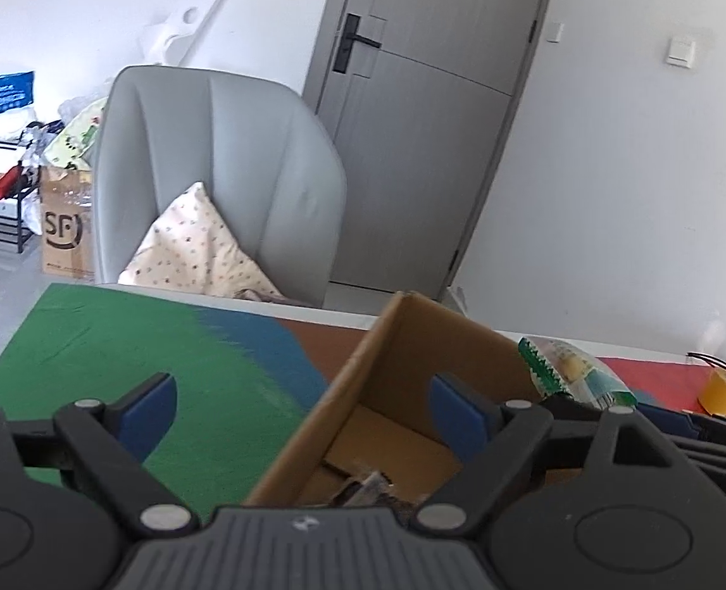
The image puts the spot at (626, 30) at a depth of 1200mm.
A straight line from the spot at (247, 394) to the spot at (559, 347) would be 221mm long.
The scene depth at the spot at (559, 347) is 204mm.
